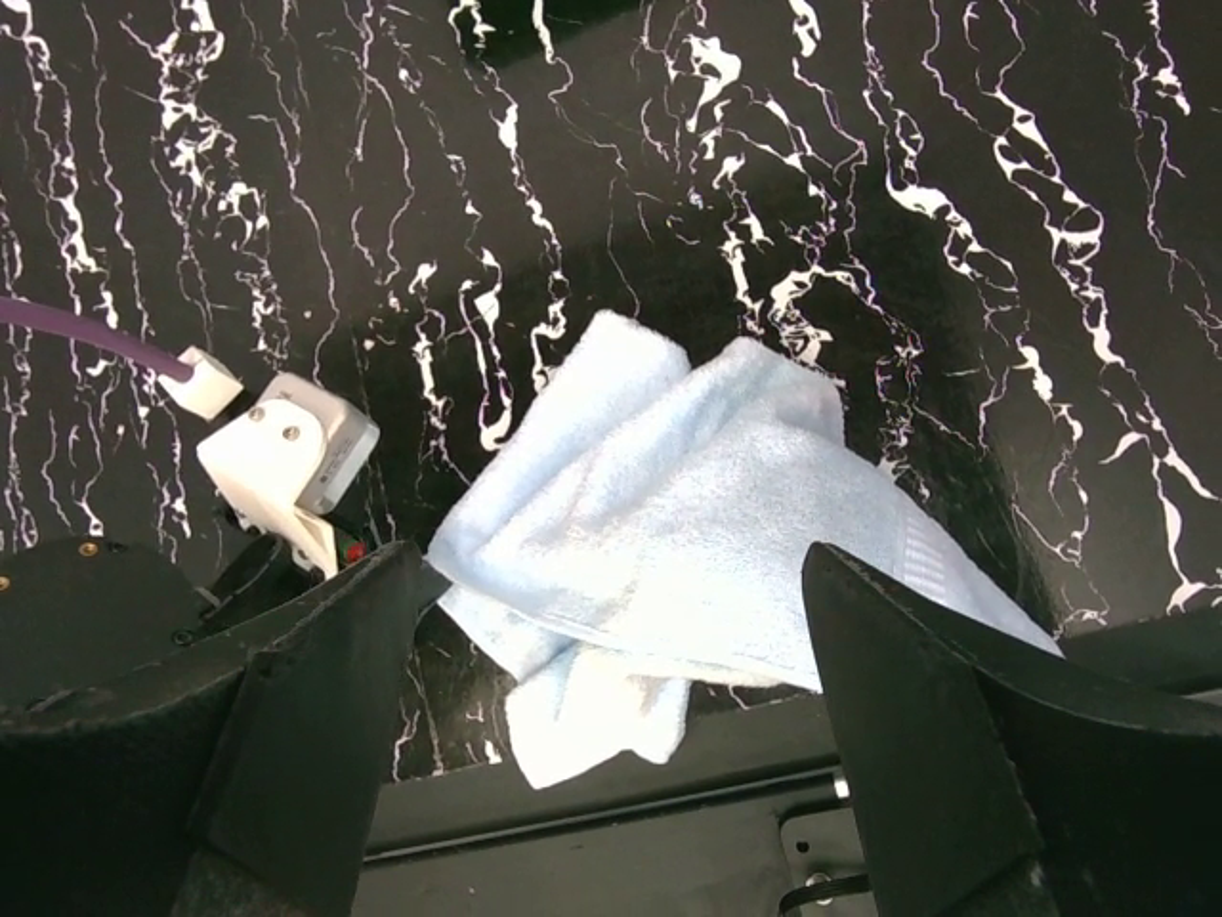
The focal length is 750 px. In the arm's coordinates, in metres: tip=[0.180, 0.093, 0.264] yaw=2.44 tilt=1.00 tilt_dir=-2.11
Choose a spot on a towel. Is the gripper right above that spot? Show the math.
Towel: at (621, 554)
Where the gripper would land: (717, 555)
Offset right in the image ≈ -0.045 m
Offset up in the image ≈ 0.000 m
Image right, in the arm's axes = (cos(yaw), sin(yaw)) = (cos(2.44), sin(2.44)) = (-0.764, 0.645)
Image up, in the arm's axes = (-sin(yaw), cos(yaw)) = (-0.645, -0.764)
Move = offset right × image right + offset up × image up = -0.045 × (-0.764, 0.645) + 0.000 × (-0.645, -0.764) = (0.034, -0.029) m
New position = tip + move = (0.180, 0.093) + (0.034, -0.029) = (0.214, 0.064) m
Length of the move = √(0.034² + (-0.029)²) = 0.045 m
Lined up (within 0.02 m)? 0.045 ≥ 0.02, so no
